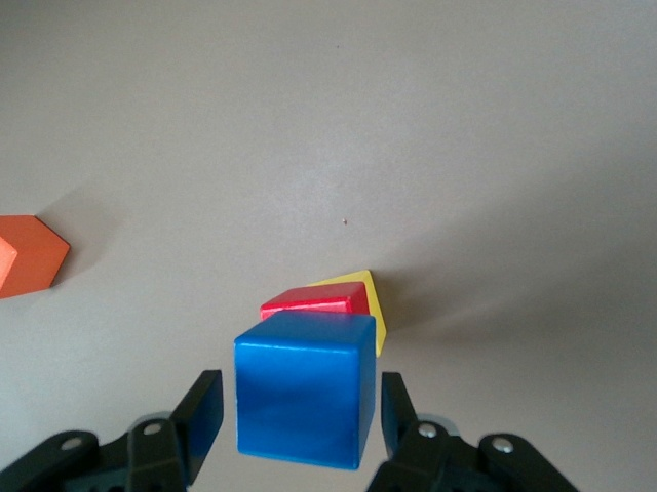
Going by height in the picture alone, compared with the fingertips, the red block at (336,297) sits higher.
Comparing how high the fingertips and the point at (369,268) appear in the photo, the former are lower.
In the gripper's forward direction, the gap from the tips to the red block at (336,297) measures 3.5 cm.
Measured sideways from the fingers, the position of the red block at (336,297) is 1.4 cm to the right.
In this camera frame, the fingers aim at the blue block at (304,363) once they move up.
